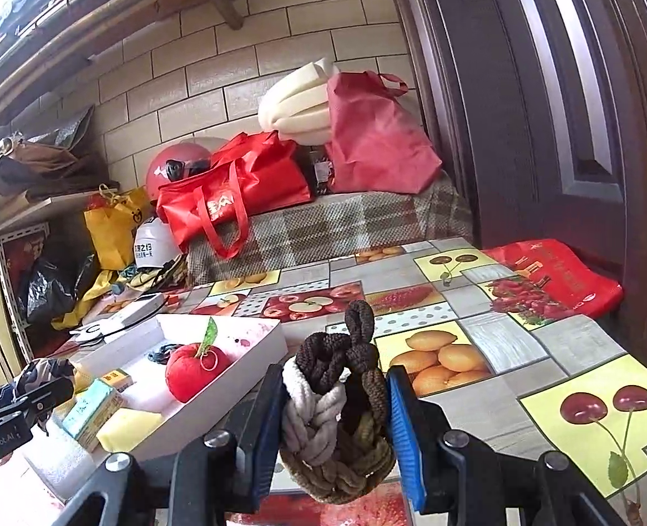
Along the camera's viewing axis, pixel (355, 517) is 6.4 inches out.
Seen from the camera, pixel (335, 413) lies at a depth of 3.8 inches.
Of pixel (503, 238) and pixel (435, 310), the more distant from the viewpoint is pixel (503, 238).
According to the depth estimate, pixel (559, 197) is 26.0 inches from the camera.
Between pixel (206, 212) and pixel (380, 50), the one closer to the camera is pixel (206, 212).
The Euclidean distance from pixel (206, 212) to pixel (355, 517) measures 30.9 inches.
